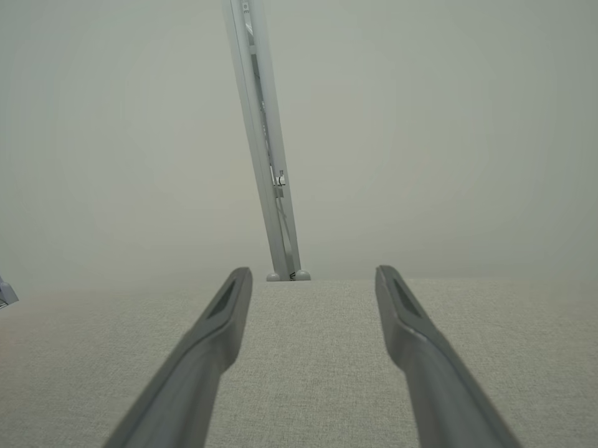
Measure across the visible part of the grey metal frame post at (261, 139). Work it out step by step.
Real size ≈ 7.2 cm
Edges: (248, 142), (281, 137)
Size in pixels = √((281 − 248)² + (142 − 137)²) = 33 px
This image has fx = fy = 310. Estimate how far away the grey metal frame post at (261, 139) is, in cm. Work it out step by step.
Depth = focal length × real size ÷ size in pixels = 310 × 7.2 ÷ 33 = 67.6 cm
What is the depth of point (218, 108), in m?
0.633
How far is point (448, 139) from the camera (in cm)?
57.5
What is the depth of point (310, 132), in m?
0.626
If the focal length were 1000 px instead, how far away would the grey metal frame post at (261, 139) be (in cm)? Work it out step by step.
Depth = focal length × real size ÷ size in pixels = 1000 × 7.2 ÷ 33 = 218.2 cm
